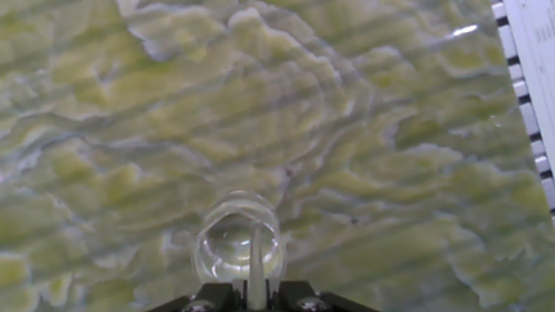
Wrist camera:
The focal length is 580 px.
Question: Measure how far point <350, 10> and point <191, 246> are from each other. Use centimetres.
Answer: 27.6 cm

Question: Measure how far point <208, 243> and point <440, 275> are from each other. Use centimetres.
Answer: 23.5 cm

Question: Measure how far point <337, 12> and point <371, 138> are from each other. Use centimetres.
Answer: 12.6 cm

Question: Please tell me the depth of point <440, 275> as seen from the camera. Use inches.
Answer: 23.4 in

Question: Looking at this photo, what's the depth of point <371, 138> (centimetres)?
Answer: 56.9 cm

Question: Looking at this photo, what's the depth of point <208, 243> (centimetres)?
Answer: 56.0 cm

